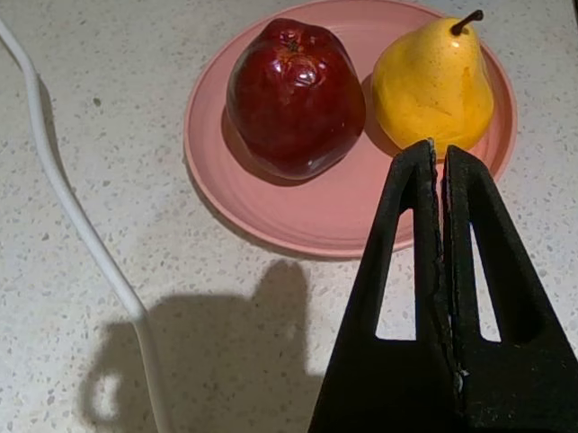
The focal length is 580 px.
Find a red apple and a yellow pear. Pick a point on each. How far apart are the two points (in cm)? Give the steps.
Red apple: pixel (295, 101), depth ≈ 26.1 cm
Yellow pear: pixel (431, 81), depth ≈ 27.6 cm
Difference in the image plane ≈ 6.4 cm
Depth difference = 27.6 - 26.1 = 1.5 cm
Straight-line distance = √(difference in the image plane² + depth difference²) = √(6.4² + 1.5²) = 6.6 cm
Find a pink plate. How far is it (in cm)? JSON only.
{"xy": [311, 217], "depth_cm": 30.0}
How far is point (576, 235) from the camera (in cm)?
30.8
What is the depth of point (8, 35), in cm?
37.1
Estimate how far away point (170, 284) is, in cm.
28.4
